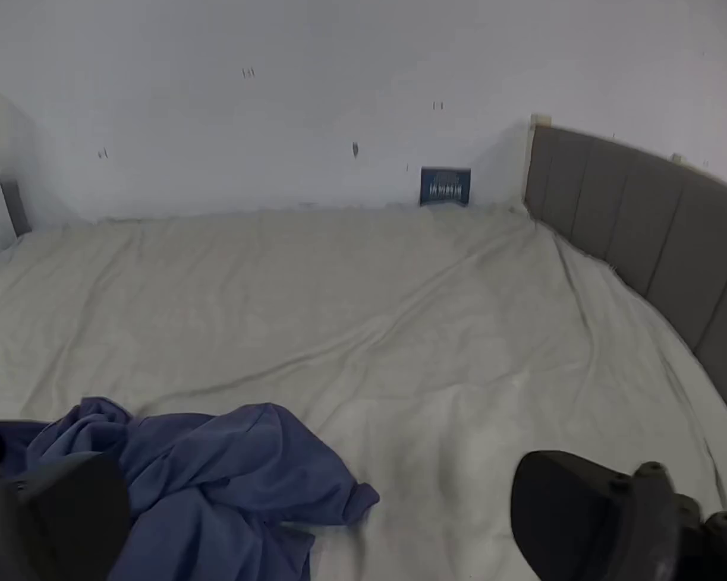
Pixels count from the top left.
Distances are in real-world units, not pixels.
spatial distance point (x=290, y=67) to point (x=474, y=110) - 0.606 meters
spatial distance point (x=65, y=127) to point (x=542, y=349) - 1.683 meters
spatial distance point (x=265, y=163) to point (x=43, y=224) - 1.183 meters
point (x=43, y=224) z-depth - 1.081 meters
